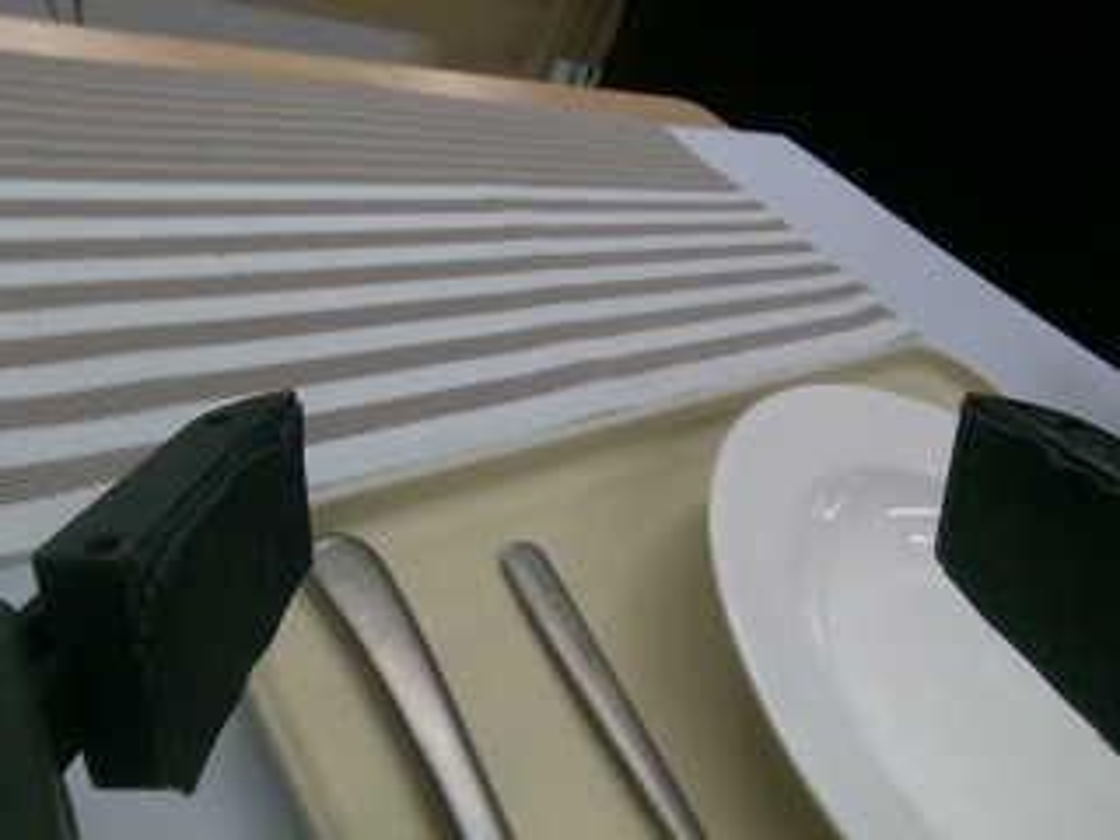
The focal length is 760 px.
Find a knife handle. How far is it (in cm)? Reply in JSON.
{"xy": [358, 589], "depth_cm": 17.4}
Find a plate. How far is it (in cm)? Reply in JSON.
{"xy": [939, 747], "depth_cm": 20.2}
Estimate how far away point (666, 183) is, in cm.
46.9
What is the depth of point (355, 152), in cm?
34.8
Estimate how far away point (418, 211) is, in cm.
32.9
